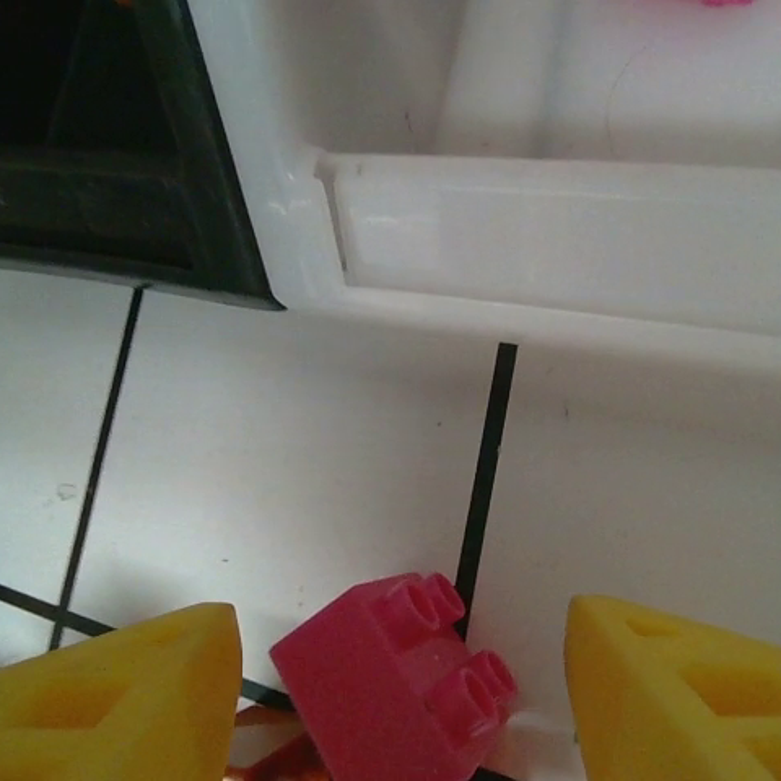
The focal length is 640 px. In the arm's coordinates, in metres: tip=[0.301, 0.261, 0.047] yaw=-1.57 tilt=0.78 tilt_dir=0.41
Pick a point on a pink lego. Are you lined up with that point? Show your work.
Pink lego: at (394, 700)
Spot straight below the gripper: (421, 627)
Error right in the image: about -0.003 m
Error up in the image: about -0.009 m
Image right, in the arm's axes = (cos(yaw), sin(yaw)) = (cos(-1.57), sin(-1.57)) = (0.001, -1.000)
Image up, in the arm's axes = (-sin(yaw), cos(yaw)) = (1.000, 0.001)
Move = error right * image right + error up * image up = -0.003 * (0.001, -1.000) + (-0.009) * (1.000, 0.001) = (-0.009, 0.003) m
Target = tip + move = (0.301, 0.261) + (-0.009, 0.003) = (0.292, 0.264) m
Length of the move = sqrt((-0.009)^2 + 0.003^2) = 0.009 m
Lined up (within 0.02 m)? 0.009 < 0.02, so yes
